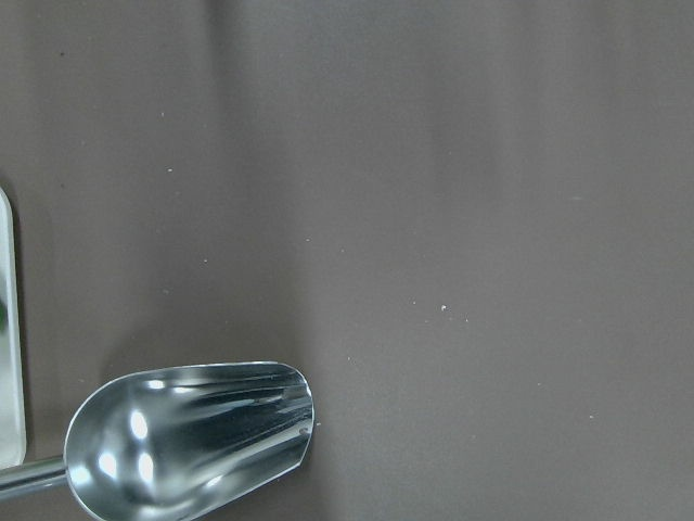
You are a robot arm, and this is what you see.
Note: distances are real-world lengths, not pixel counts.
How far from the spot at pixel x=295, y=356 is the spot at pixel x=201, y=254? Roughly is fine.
Roughly 0.09 meters.

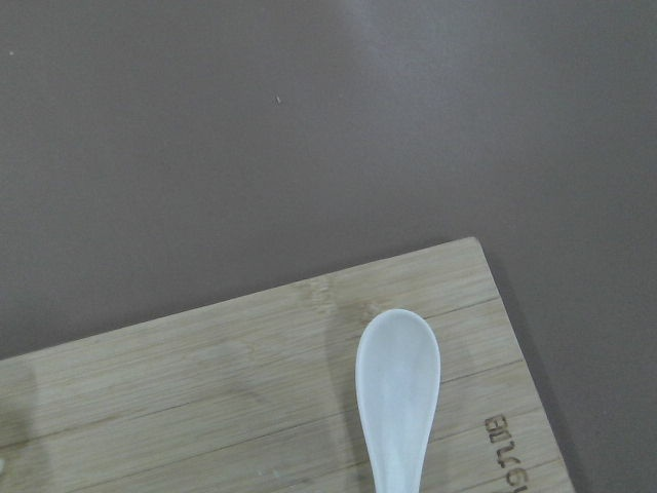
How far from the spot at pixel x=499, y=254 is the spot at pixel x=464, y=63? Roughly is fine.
Roughly 0.12 meters.

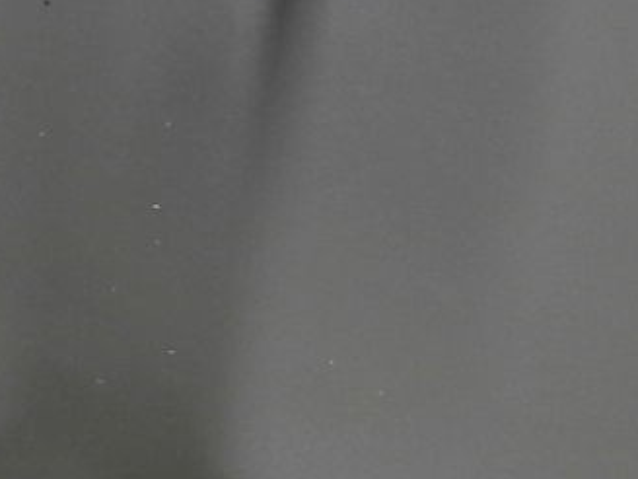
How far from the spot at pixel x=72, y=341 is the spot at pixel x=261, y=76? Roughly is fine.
Roughly 0.14 meters.

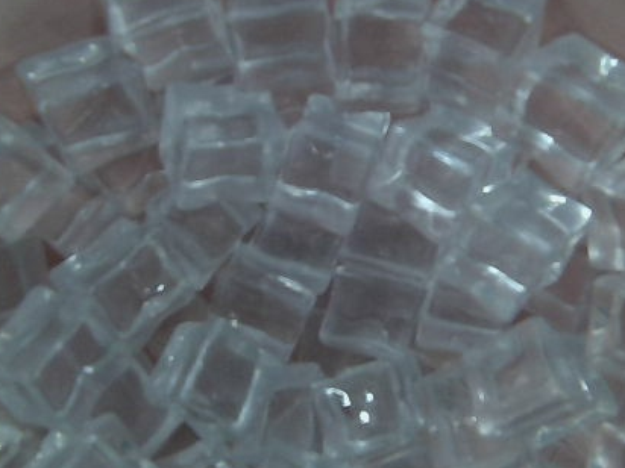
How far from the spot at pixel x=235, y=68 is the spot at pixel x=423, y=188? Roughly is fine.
Roughly 0.05 meters.

